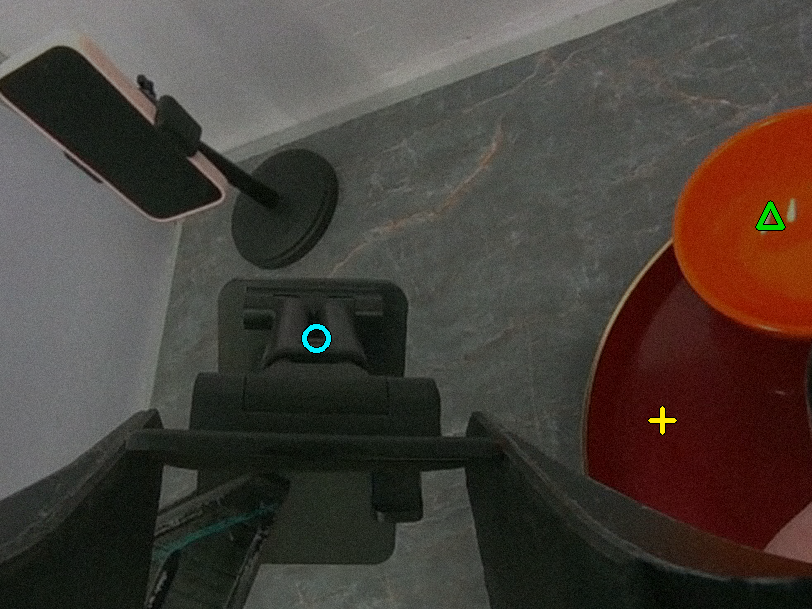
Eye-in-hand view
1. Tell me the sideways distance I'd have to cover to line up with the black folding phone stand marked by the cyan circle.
Left: 0.1 centimeters.
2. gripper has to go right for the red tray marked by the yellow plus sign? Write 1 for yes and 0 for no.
1
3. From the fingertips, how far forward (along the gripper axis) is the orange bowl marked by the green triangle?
16.6 centimeters.
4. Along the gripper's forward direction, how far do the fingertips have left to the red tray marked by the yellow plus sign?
10.7 centimeters.
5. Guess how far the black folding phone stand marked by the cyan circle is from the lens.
19.2 centimeters.
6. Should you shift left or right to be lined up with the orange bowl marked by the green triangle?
Right.
